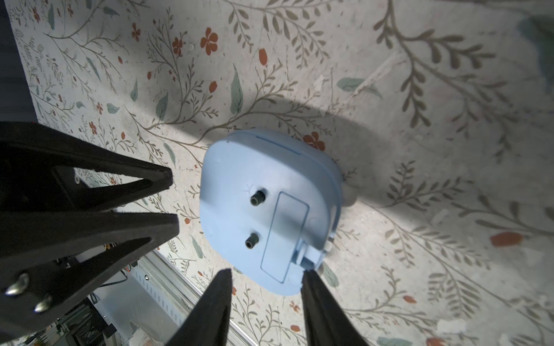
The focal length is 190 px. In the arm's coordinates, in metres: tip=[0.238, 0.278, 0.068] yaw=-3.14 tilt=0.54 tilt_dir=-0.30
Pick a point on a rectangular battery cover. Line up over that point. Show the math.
Rectangular battery cover: at (291, 209)
Where the gripper would land: (286, 254)
Offset right in the picture ≈ 0.001 m
Offset up in the picture ≈ 0.028 m
Picture right, in the arm's axes = (cos(yaw), sin(yaw)) = (cos(-3.14), sin(-3.14)) = (-1.000, -0.002)
Picture up, in the arm's axes = (-sin(yaw), cos(yaw)) = (0.002, -1.000)
Move = offset right × picture right + offset up × picture up = 0.001 × (-1.000, -0.002) + 0.028 × (0.002, -1.000) = (-0.001, -0.028) m
New position = tip + move = (0.238, 0.278) + (-0.001, -0.028) = (0.237, 0.250) m
Distance to move = √((-0.001)² + (-0.028)²) = 0.028 m
Already lined up (within 0.02 m)? 0.028 ≥ 0.02, so no
